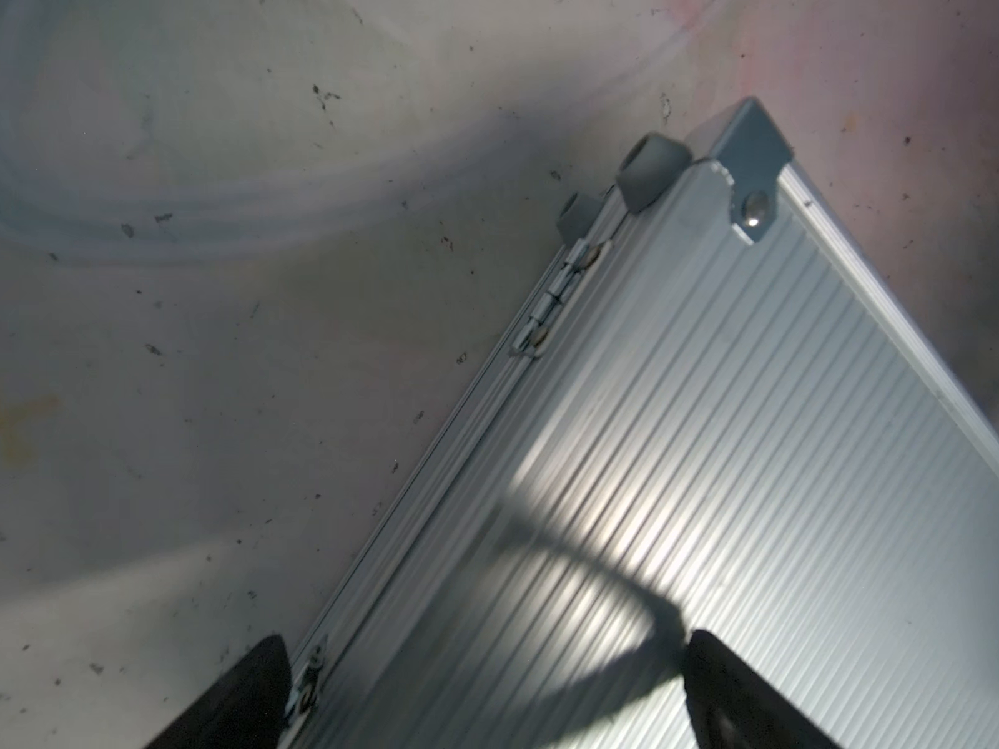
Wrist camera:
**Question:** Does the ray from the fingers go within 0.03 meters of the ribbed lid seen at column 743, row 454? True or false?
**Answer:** False

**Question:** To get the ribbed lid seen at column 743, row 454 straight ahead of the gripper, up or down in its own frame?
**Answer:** Up

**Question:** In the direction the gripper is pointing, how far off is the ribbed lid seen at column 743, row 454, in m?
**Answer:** 0.013 meters

